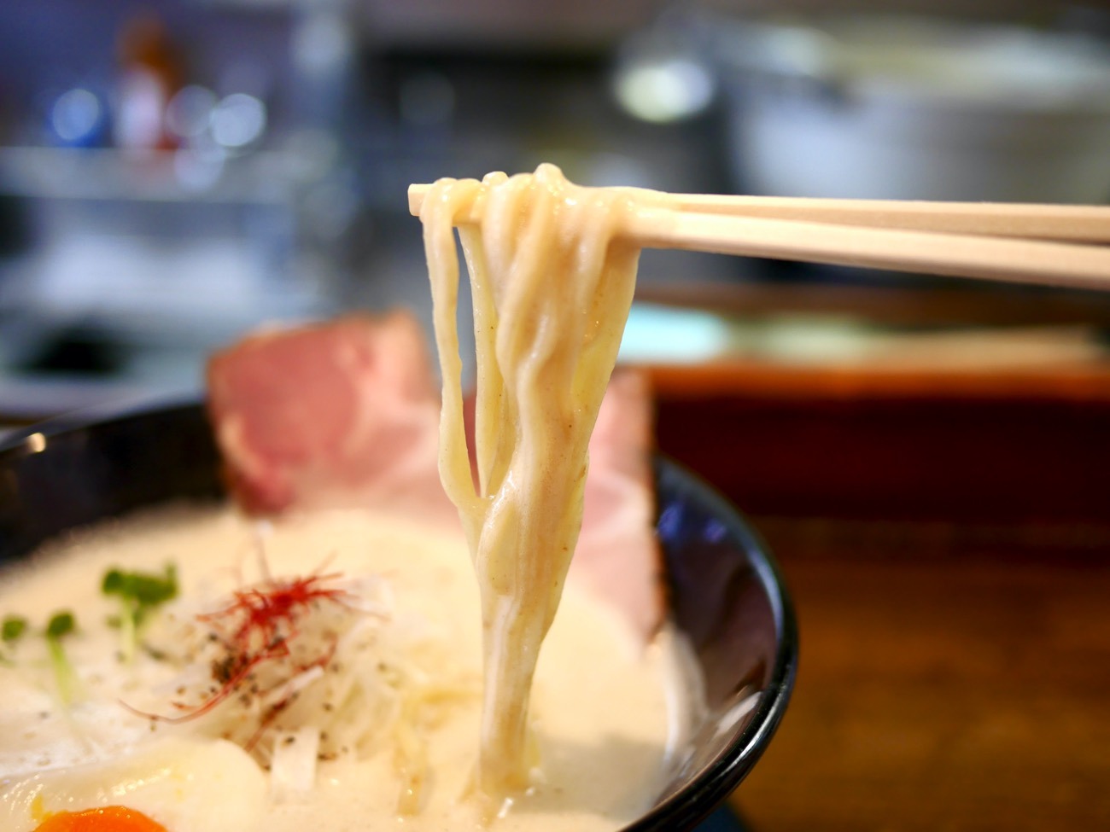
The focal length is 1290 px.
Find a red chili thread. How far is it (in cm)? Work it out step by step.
Pixel: (262, 632)
Opposite edges: (176, 724), (333, 573)
Apparent span = sqrt((333 - 176)^2 + (724 - 573)^2) = 218 px
Real span: about 5.1 cm
Distance = focal length * real span / apparent span = 1290 * 5.1 / 218 = 30.2 cm
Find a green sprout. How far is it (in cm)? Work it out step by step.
Pixel: (137, 602)
Opposite edges: (120, 654), (170, 564)
Apparent span = sqrt((170 - 120)^2 + (654 - 564)^2) = 103 px
Real span: about 2.5 cm
Distance = focal length * real span / apparent span = 1290 * 2.5 / 103 = 31.3 cm
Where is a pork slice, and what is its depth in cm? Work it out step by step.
Pixel: (391, 439)
Opposite edges: (207, 376), (651, 522)
Apparent span = sqrt((651 - 207)^2 + (522 - 376)^2) = 467 px
Real span: about 13.1 cm
Distance = focal length * real span / apparent span = 1290 * 13.1 / 467 = 36.2 cm
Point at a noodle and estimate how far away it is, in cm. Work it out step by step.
Pixel: (522, 409)
Opposite edges: (505, 794), (545, 165)
Apparent span = sqrt((545 - 505)^2 + (794 - 165)^2) = 630 px
Real span: about 12.2 cm
Distance = focal length * real span / apparent span = 1290 * 12.2 / 630 = 25.0 cm
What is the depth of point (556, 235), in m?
0.239
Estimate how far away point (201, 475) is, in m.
0.351
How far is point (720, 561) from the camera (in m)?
0.293
